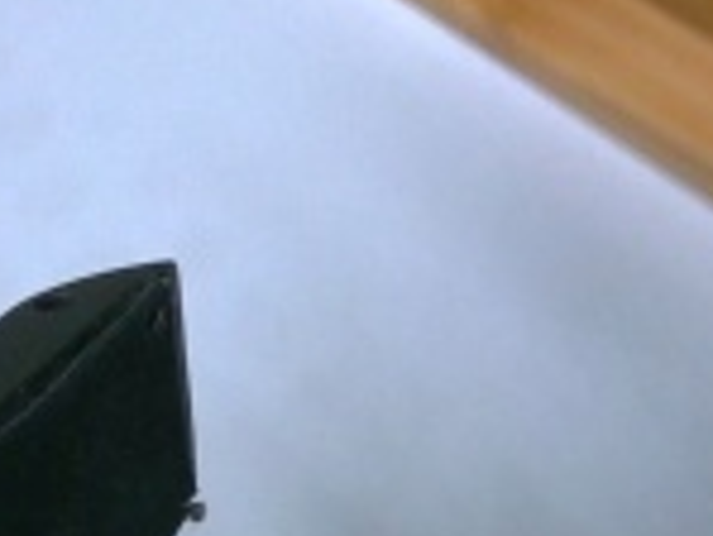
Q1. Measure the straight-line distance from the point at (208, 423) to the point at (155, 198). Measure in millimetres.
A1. 42 mm.

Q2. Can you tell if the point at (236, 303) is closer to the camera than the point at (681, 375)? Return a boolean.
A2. False

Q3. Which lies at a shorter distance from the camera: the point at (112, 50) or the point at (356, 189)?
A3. The point at (356, 189).

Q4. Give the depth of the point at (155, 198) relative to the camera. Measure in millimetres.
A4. 178 mm.

